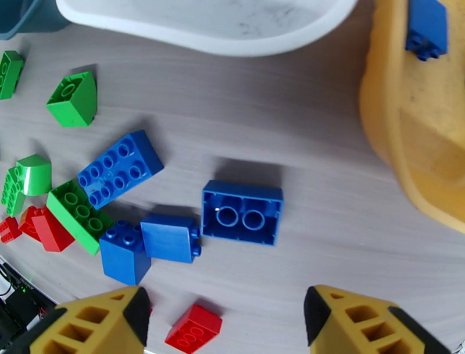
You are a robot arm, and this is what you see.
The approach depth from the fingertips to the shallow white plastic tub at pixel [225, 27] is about 99 mm.
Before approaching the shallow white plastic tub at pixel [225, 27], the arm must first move 5 mm left and 108 mm up.
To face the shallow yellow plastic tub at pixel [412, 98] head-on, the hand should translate 120 mm right and 77 mm up.
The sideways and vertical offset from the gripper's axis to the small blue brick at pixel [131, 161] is 66 mm left and 27 mm up.
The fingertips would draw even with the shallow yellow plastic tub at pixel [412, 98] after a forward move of 74 mm.
